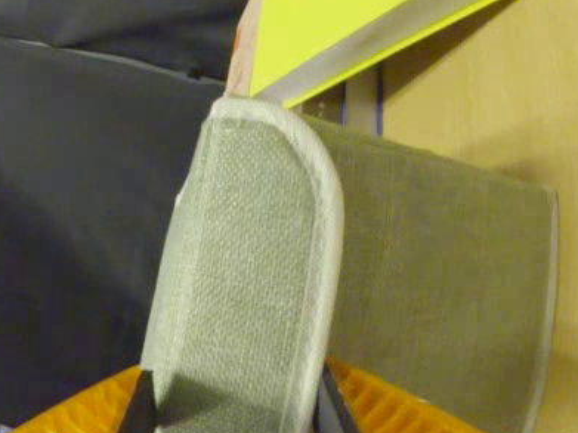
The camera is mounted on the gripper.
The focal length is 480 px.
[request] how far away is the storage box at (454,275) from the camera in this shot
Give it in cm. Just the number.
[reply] 18.1
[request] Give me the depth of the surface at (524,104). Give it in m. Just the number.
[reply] 0.261
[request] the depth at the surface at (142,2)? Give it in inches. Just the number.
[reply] 27.0
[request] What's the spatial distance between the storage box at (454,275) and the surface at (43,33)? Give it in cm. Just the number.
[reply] 93.4
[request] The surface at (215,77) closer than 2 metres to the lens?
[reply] yes
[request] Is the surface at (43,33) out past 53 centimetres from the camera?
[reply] yes
